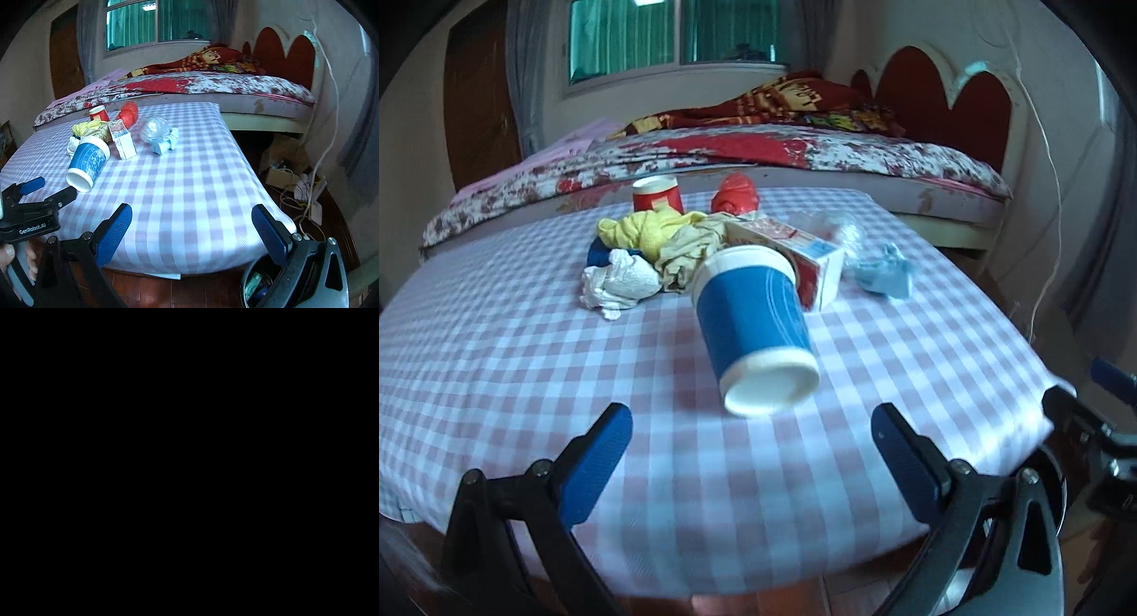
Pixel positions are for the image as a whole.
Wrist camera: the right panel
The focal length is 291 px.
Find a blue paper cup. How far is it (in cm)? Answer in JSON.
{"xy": [757, 323], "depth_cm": 14.2}
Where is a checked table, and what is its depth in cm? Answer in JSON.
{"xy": [522, 380], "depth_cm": 17.7}
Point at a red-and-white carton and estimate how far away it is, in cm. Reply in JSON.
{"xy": [800, 259], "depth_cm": 20.8}
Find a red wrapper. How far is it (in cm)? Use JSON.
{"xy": [735, 198], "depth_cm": 30.6}
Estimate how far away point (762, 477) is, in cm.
13.5
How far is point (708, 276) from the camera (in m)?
0.172
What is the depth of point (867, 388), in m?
0.175
